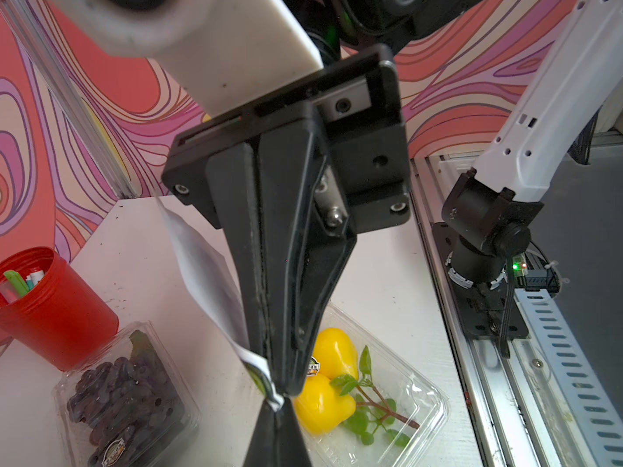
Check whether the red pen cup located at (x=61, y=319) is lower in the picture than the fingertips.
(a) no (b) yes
a
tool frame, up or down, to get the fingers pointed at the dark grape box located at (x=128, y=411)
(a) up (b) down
b
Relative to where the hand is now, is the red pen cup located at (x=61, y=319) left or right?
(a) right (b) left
b
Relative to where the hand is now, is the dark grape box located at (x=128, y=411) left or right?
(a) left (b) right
a
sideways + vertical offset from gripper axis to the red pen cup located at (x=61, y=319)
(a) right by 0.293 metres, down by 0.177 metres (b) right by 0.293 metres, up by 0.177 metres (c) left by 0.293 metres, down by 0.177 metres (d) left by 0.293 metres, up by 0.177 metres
c
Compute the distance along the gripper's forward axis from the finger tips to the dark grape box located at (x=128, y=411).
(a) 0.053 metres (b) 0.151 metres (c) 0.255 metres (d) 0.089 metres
b
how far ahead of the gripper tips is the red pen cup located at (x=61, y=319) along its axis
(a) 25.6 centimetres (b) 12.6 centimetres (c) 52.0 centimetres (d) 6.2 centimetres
a
